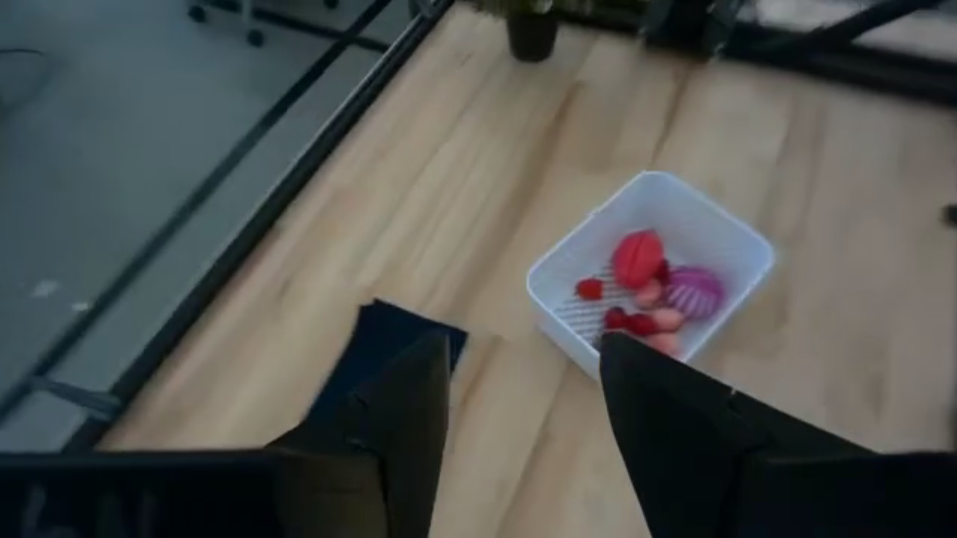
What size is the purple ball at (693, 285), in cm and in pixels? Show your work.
True size ≈ 5.2 cm
Opposite edges: (693, 266), (693, 319)
Size in pixels = 319 - 266 = 53 px
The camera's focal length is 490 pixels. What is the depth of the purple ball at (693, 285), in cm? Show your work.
Distance = focal length * true size / size in pixels = 490 * 5.2 / 53 = 48.1 cm
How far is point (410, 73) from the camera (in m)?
0.720
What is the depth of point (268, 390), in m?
0.499
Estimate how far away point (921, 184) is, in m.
0.575
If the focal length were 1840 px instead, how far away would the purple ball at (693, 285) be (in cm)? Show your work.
Distance = focal length * true size / size in pixels = 1840 * 5.2 / 53 = 180.5 cm
